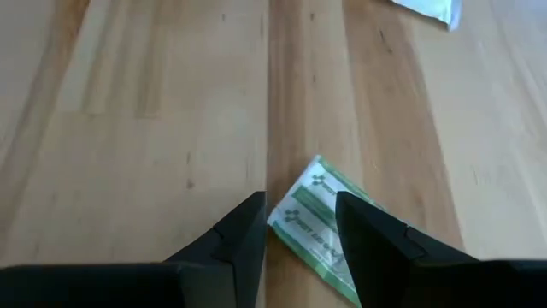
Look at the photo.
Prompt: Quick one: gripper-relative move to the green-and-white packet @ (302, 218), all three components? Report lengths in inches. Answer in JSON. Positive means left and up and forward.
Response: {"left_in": 0.0, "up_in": -0.3, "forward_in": 0.0}

